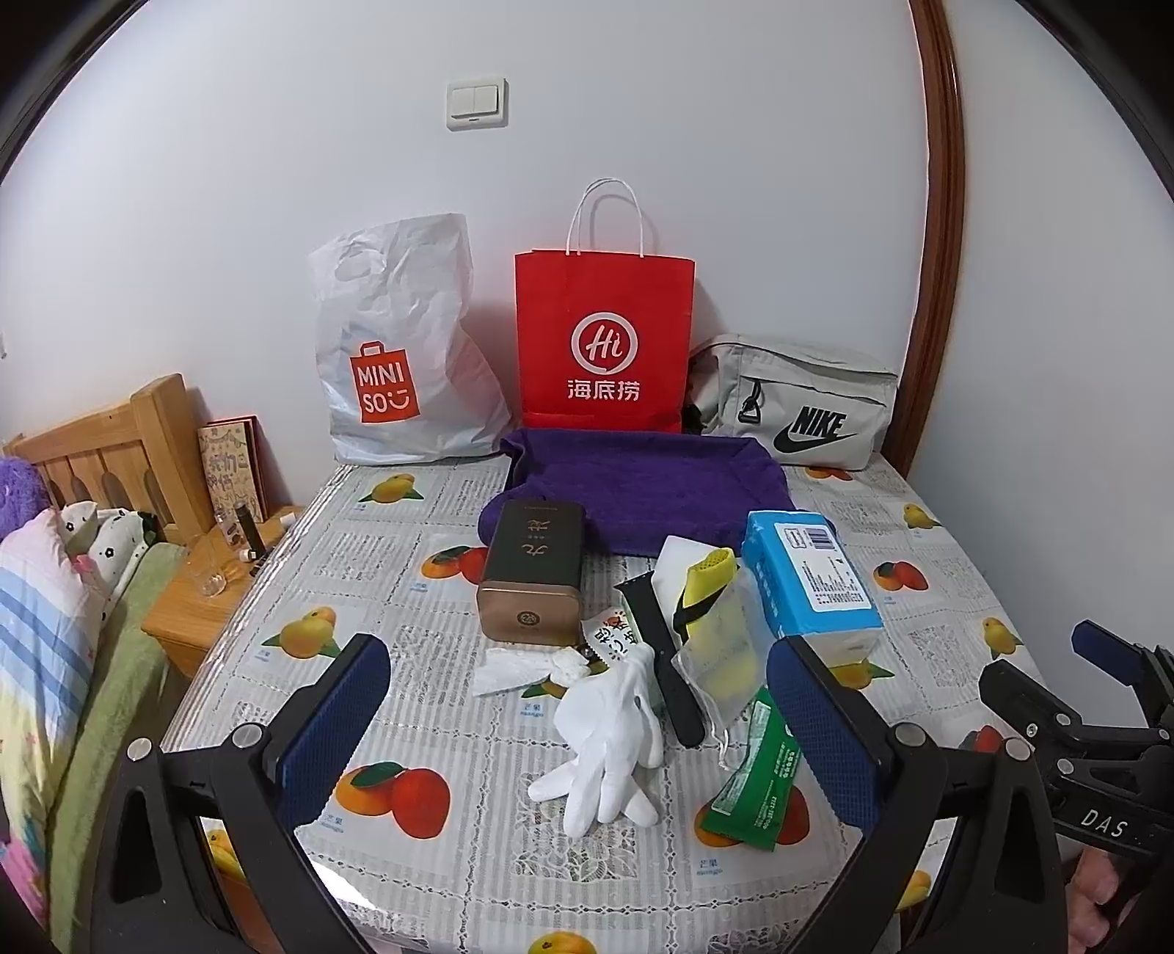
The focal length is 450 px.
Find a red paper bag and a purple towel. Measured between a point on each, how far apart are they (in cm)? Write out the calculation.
Red paper bag: at (605, 323), depth ~ 54.2 cm
Purple towel: at (646, 488), depth ~ 56.2 cm
Gap across the image ~ 21.7 cm
Depth gap = 56.2 - 54.2 = 2.0 cm
Distance = sqrt(gap across the image**2 + depth gap**2) = sqrt(21.7**2 + 2.0**2) = 21.8 cm
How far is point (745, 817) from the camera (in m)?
0.236
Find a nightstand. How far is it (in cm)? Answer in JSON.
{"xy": [205, 614], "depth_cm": 54.4}
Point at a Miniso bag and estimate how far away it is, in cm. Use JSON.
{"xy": [409, 385], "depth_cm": 50.0}
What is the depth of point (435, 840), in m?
0.222
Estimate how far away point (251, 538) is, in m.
0.647
